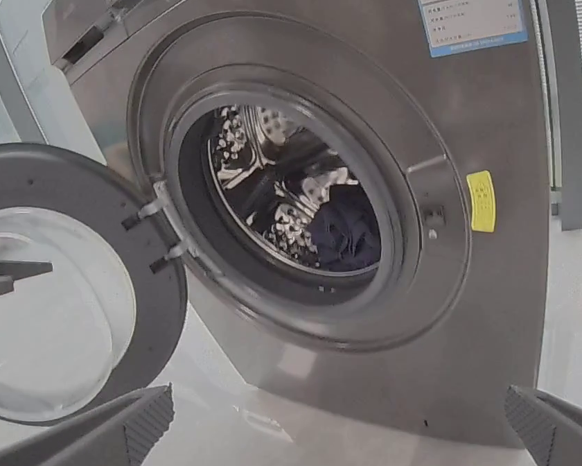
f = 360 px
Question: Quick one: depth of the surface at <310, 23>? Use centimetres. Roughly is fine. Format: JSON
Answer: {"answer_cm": 25}

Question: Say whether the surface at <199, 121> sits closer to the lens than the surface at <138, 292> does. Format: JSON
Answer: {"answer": true}

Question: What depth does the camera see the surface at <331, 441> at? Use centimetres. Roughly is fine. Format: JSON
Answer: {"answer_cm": 63}

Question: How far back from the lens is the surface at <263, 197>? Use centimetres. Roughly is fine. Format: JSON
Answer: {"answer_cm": 71}

